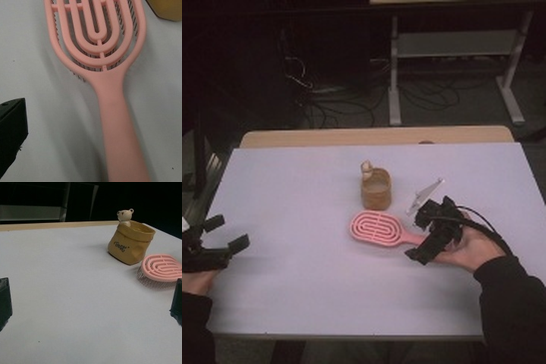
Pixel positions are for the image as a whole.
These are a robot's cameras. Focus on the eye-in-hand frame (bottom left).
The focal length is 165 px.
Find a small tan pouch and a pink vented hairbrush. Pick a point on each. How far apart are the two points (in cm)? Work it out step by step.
Small tan pouch: at (130, 242), depth ~ 33.7 cm
Pink vented hairbrush: at (166, 268), depth ~ 31.0 cm
Gap in the image plane ~ 8.1 cm
Depth gap = 33.7 - 31.0 = 2.7 cm
Straight-line distance = sqrt(gap in the image plane**2 + depth gap**2) = sqrt(8.1**2 + 2.7**2) = 8.5 cm
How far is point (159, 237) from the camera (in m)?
0.605
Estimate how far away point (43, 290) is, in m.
0.241
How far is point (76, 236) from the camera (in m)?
0.446
